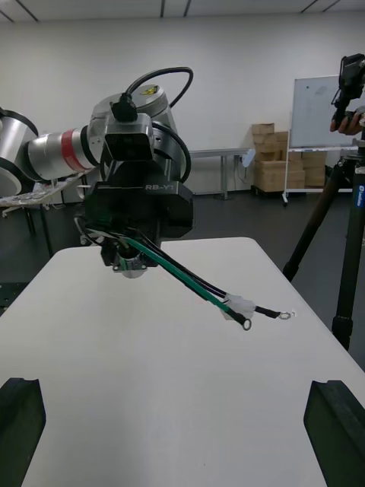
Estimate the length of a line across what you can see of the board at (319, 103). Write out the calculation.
Actual size ≈ 93.8 cm
Edge pixels: (319, 78), (321, 147)
Apparent size = √((321 - 319)² + (147 - 78)²) = 69 px
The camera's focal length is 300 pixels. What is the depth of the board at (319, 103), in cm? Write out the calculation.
Distance from the camera = focal length × actual size / apparent size = 300 × 93.8 / 69 = 407.8 cm
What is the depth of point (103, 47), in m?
4.689
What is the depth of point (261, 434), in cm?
39.6
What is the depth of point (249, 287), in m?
0.794
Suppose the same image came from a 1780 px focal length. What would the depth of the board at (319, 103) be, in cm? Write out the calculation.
Distance from the camera = focal length × actual size / apparent size = 1780 × 93.8 / 69 = 2419.8 cm
